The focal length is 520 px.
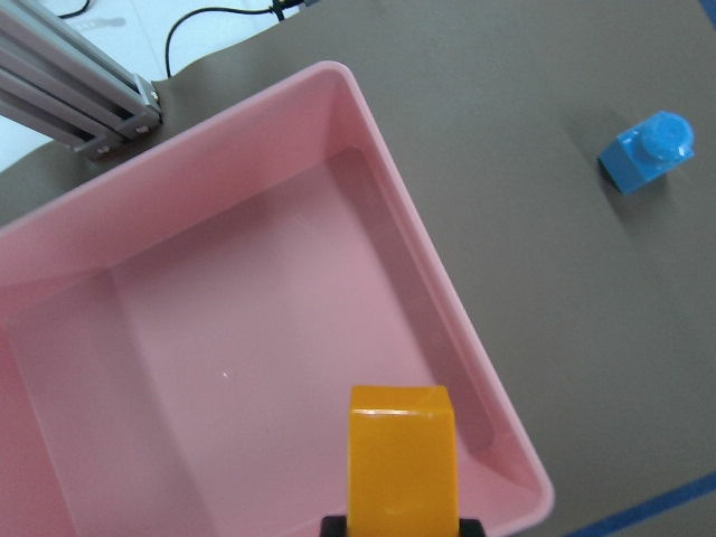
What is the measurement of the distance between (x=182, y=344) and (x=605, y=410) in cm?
28.9

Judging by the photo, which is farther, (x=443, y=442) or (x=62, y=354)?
(x=62, y=354)

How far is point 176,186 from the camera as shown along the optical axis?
1.037 feet

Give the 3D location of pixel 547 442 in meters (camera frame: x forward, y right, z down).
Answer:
(0.332, 0.121, 0.113)

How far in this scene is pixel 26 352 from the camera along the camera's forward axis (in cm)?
39.0

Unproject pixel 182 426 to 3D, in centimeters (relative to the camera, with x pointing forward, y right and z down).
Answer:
(36.7, -12.5, 11.4)

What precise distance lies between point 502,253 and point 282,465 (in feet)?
0.68

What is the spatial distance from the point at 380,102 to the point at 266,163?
9.6 centimetres

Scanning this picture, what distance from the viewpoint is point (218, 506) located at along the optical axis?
1.175ft

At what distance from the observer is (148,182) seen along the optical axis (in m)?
0.30

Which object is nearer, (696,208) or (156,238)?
(696,208)

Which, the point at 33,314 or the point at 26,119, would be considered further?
the point at 33,314

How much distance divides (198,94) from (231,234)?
0.360ft

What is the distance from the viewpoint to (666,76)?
1.124 ft

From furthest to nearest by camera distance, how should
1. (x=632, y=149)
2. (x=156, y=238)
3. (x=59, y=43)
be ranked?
1. (x=156, y=238)
2. (x=632, y=149)
3. (x=59, y=43)

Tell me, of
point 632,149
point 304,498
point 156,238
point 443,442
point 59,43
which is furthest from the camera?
point 156,238

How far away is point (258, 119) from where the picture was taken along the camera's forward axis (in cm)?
28.5

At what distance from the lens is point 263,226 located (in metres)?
0.37

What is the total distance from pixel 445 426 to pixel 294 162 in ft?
0.84

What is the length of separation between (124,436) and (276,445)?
114 millimetres

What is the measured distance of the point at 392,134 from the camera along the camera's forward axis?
1.197ft

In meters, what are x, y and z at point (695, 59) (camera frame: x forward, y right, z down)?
(0.341, 0.222, -0.137)

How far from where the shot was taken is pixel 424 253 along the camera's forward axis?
0.25 metres
